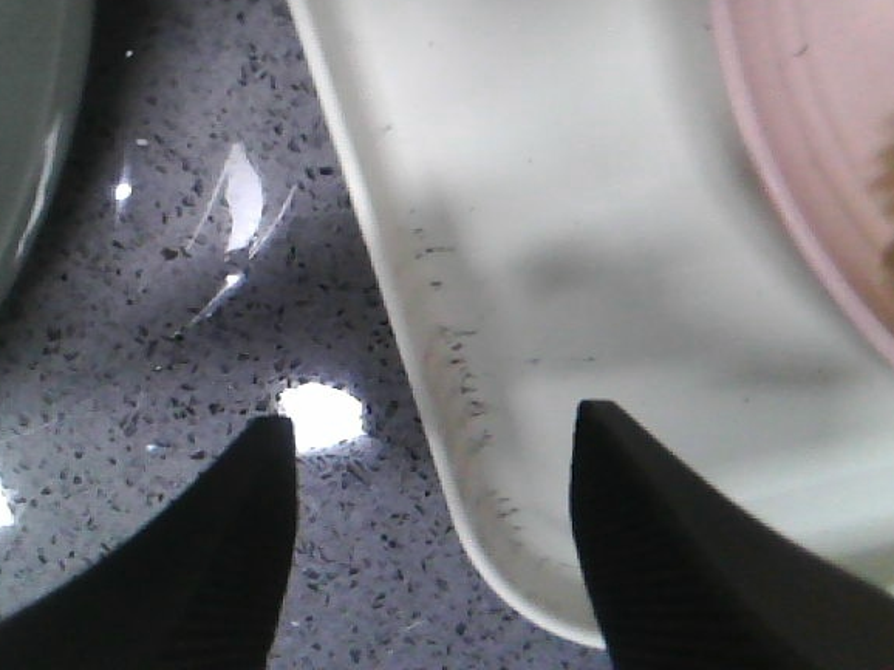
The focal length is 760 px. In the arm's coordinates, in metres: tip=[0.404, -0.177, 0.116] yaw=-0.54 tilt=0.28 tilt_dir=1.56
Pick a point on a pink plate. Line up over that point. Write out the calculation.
Pink plate: at (826, 16)
Going straight down, the gripper lands at: (448, 401)
Offset right in the image ~ 0.063 m
Offset up in the image ~ 0.072 m
Image right, in the arm's axes = (cos(yaw), sin(yaw)) = (cos(-0.54), sin(-0.54)) = (0.858, -0.514)
Image up, in the arm's axes = (-sin(yaw), cos(yaw)) = (0.514, 0.858)
Move = offset right * image right + offset up * image up = 0.063 * (0.858, -0.514) + 0.072 * (0.514, 0.858) = (0.091, 0.029) m
New position = tip + move = (0.404, -0.177) + (0.091, 0.029) = (0.495, -0.148) m
Distance to move = sqrt(0.091**2 + 0.029**2) = 0.096 m
Lined up already (within 0.02 m)? 0.096 >= 0.02, so no
